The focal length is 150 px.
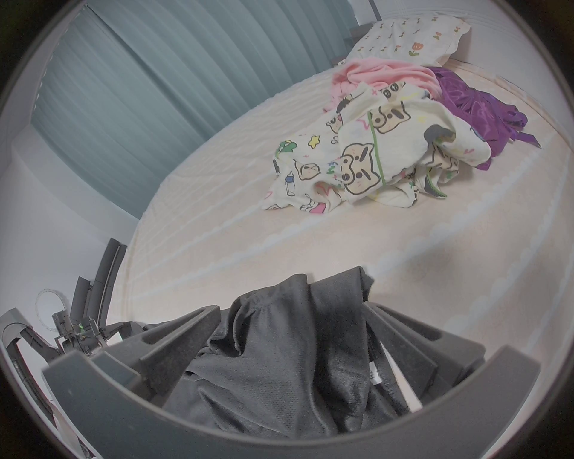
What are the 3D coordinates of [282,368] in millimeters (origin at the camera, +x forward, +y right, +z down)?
(98, -3, 110)

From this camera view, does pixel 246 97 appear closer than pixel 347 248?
No

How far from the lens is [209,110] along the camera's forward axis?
3.371ft

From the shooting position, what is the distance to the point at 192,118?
3.436 feet

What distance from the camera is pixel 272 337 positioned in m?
0.118

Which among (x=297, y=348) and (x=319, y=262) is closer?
(x=297, y=348)

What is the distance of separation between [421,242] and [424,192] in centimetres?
6.0

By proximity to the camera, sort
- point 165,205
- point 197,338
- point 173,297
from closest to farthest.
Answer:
point 197,338 < point 173,297 < point 165,205

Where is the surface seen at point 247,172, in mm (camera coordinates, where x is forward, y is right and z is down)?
(329, -89, -127)

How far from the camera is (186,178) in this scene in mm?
620

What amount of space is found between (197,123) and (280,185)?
146.4cm

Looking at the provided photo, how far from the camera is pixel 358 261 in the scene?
137mm

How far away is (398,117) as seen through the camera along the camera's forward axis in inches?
3.93

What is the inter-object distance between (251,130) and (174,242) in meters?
0.462

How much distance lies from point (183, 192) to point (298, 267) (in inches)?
23.22

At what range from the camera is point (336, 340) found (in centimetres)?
9.8

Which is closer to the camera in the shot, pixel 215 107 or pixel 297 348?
pixel 297 348

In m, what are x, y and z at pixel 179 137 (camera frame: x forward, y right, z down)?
(1.148, -1.022, -0.873)

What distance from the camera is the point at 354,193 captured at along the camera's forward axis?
14.3 cm

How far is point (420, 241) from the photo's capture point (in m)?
0.117

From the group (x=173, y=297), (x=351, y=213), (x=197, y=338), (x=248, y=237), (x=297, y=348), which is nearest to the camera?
(x=197, y=338)

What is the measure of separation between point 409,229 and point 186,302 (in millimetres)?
326

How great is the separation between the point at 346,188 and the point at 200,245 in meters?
0.271
